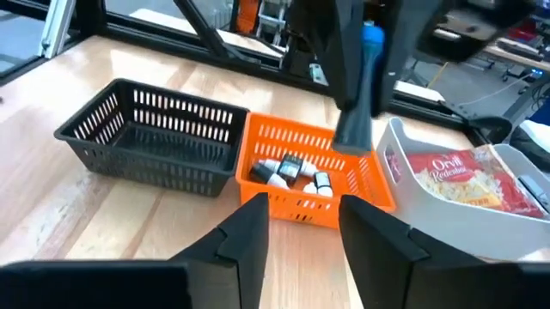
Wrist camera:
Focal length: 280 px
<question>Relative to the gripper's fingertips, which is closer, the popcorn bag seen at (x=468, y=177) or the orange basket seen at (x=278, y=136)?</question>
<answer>the orange basket</answer>
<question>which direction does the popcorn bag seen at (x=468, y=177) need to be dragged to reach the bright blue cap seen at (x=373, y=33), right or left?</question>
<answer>left</answer>
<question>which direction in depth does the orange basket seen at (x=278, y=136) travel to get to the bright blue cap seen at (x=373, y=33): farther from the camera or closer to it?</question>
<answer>closer</answer>
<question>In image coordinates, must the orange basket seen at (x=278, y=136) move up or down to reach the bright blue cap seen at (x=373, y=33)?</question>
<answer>up</answer>
